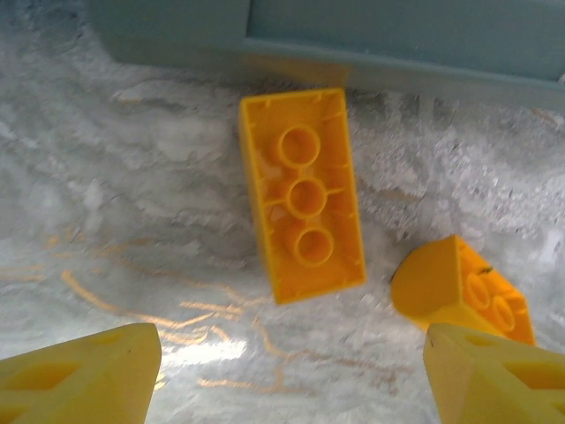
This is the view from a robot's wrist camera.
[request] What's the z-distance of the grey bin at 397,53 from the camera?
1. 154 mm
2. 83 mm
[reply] 2
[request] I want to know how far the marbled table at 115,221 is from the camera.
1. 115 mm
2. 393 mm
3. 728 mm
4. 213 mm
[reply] 1
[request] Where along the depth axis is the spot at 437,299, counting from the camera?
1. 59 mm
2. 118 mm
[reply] 2
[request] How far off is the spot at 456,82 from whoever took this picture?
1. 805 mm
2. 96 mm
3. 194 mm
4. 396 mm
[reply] 2
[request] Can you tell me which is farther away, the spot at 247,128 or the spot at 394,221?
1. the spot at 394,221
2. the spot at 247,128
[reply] 1
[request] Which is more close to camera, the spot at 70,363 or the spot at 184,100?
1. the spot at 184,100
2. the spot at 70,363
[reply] 2
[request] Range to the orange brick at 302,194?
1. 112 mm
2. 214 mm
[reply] 1
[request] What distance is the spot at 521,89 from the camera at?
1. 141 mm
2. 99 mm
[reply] 2
